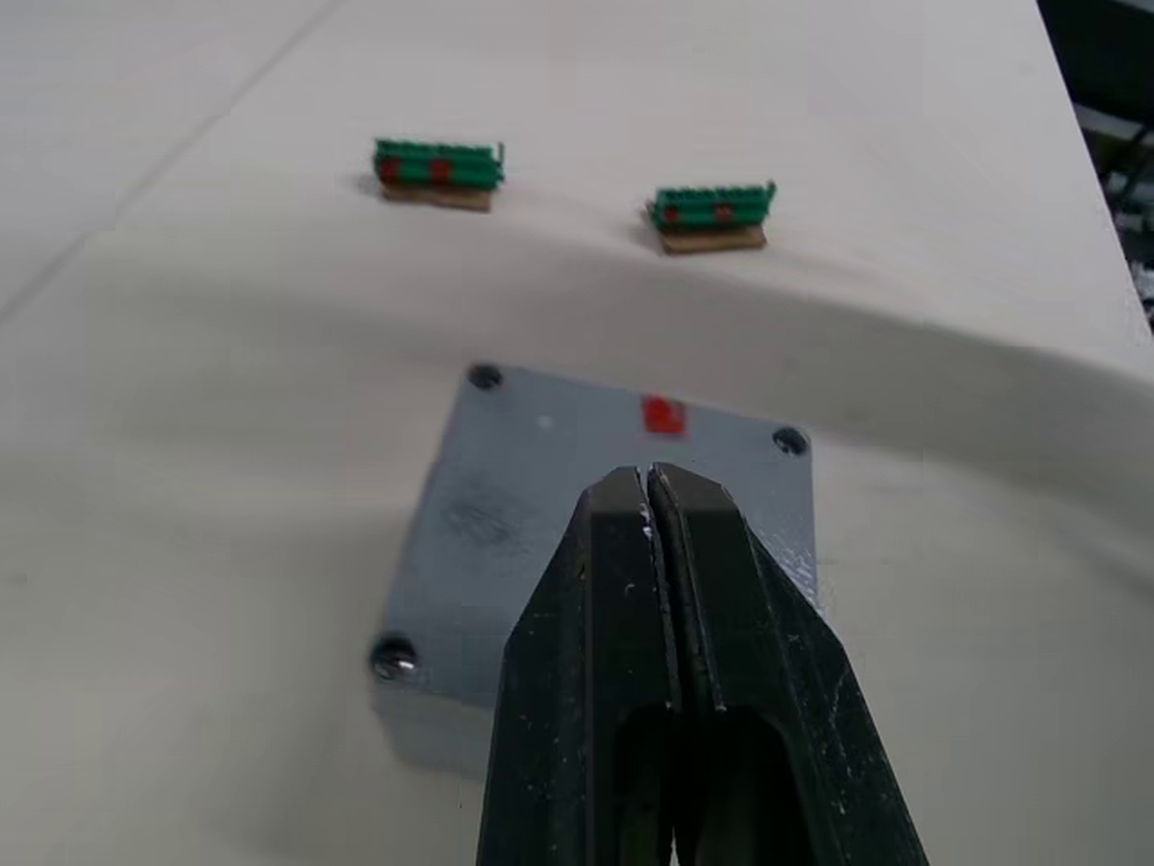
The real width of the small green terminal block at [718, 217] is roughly 2 centimeters.
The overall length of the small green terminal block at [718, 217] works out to 4 centimeters.
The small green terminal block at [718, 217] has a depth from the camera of 26 centimeters.
